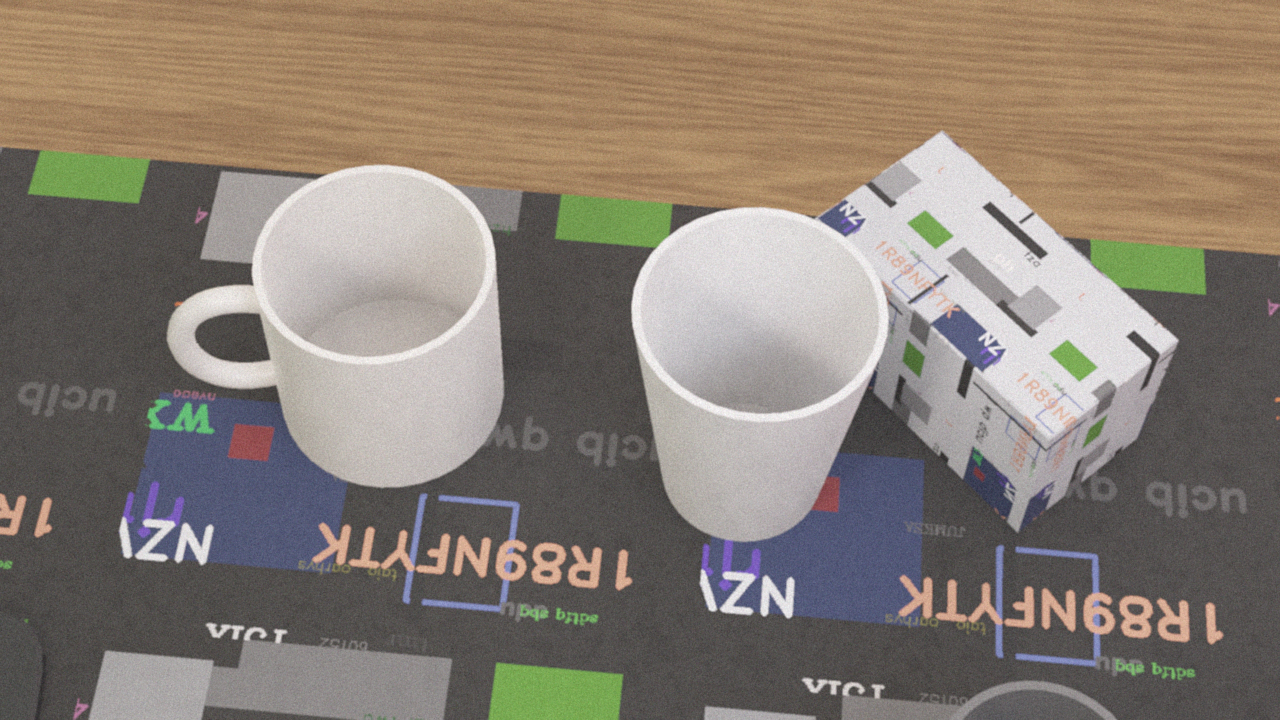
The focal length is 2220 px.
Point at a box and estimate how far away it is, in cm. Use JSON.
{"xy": [999, 332], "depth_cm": 81.8}
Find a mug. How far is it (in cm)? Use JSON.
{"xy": [369, 298], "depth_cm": 90.0}
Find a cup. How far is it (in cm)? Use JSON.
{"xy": [754, 351], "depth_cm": 85.5}
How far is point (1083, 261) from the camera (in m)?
0.836
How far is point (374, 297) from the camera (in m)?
0.900
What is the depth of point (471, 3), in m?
2.154
